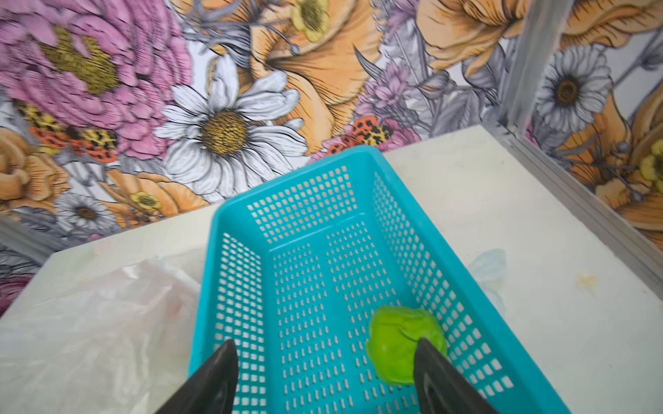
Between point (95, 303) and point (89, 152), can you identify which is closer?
point (95, 303)

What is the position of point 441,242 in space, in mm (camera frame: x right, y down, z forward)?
(111, 23, 221)

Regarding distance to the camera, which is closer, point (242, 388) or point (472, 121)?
point (242, 388)

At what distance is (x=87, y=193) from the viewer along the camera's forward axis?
548 mm

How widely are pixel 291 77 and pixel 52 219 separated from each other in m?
0.70

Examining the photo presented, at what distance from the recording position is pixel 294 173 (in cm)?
36.1

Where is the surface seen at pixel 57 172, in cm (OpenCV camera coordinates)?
(-58.3, -9.0, 50.5)

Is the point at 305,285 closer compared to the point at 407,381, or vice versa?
the point at 407,381

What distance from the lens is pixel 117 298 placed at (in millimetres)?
267

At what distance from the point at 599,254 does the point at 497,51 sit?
339 millimetres

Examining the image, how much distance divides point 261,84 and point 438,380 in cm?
46.4

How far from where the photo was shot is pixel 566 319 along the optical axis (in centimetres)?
24.6

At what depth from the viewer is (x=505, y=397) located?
0.540ft

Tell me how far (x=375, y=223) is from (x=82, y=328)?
1.243 ft

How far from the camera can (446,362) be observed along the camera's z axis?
0.08 metres

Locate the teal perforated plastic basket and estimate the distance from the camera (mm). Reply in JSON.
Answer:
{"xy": [209, 272], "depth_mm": 281}

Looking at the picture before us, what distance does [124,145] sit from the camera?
0.48 meters

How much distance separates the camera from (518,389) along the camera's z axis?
0.15m

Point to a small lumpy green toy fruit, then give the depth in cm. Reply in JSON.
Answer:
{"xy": [401, 340], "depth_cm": 21.3}
